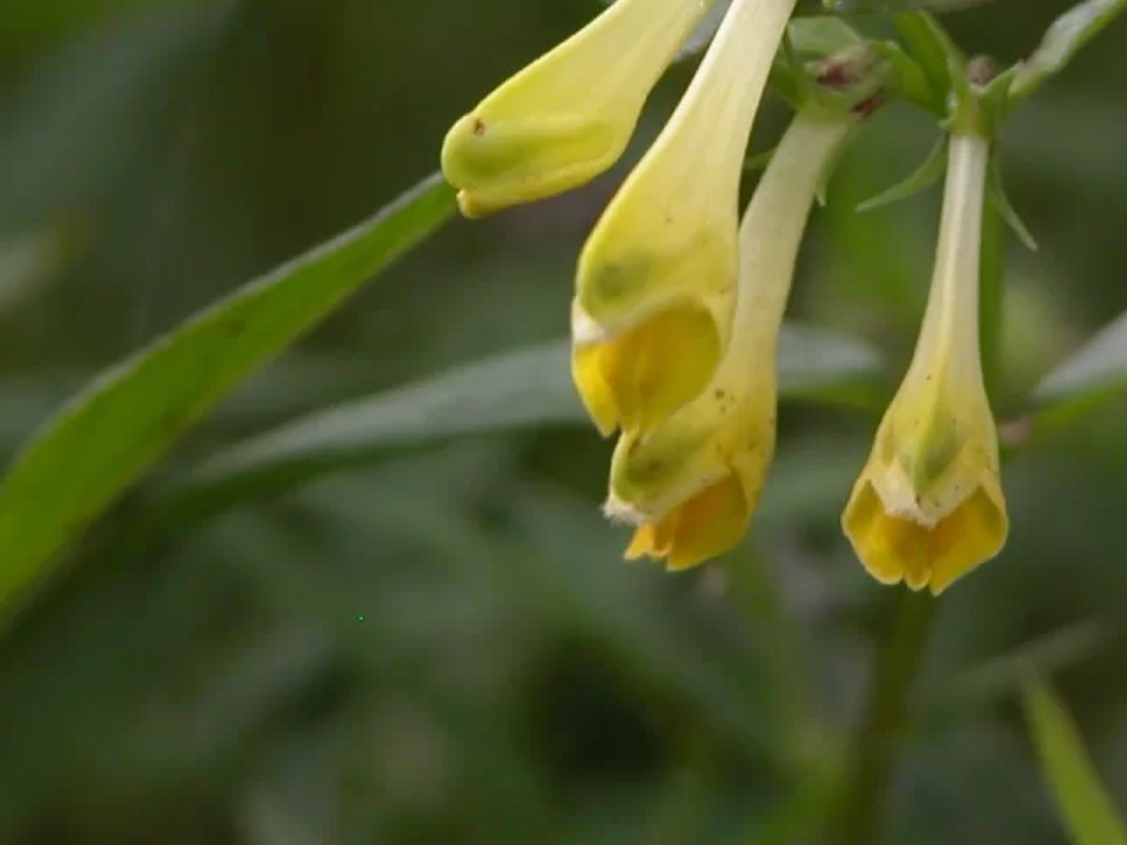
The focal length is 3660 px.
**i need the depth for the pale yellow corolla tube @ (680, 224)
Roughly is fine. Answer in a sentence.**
In camera coordinates, the pale yellow corolla tube @ (680, 224) has a depth of 10 centimetres.

